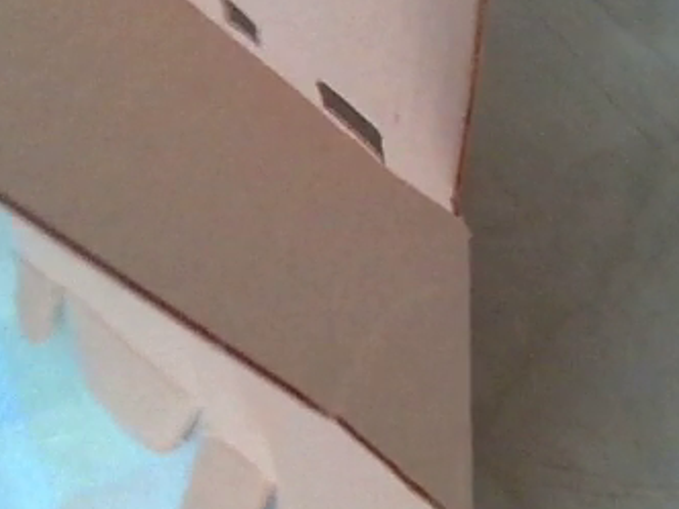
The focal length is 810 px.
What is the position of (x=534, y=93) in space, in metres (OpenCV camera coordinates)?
(0.032, -0.027, 0.131)

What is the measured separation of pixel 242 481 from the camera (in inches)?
10.05

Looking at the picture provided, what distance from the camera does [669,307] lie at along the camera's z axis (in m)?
0.122

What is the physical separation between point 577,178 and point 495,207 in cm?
1.9

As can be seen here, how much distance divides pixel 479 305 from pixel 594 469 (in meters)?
0.037

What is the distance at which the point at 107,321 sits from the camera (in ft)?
0.991

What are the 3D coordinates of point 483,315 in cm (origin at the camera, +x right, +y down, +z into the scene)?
(2.8, 1.2, 15.4)

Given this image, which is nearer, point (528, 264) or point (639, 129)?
point (639, 129)

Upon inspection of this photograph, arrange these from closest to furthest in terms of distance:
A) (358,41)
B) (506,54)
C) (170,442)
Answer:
1. (506,54)
2. (358,41)
3. (170,442)

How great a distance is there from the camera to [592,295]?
0.436ft

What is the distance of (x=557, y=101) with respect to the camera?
0.127m

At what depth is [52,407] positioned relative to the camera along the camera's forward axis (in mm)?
388

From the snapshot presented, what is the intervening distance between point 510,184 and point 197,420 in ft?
0.537

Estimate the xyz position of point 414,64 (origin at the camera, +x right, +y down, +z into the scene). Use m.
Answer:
(0.014, -0.035, 0.148)

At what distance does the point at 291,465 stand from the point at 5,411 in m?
0.287

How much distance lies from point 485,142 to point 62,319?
9.67 inches

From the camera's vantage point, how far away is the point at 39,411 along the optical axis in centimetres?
40.8

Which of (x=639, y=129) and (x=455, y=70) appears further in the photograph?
(x=455, y=70)

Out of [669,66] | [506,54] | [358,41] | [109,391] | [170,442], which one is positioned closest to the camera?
[669,66]

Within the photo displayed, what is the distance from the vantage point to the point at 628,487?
138 millimetres

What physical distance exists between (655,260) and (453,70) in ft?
0.160

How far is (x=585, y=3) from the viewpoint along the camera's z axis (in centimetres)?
11.9

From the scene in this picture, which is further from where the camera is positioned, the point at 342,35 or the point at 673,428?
the point at 342,35
